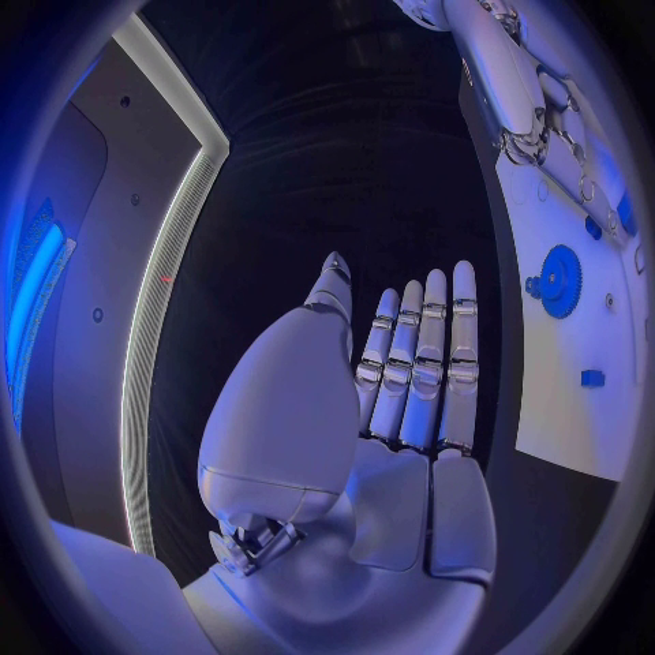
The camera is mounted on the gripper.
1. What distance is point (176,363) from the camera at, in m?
0.82
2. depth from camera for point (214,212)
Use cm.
100
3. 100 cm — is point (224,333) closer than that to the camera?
Yes
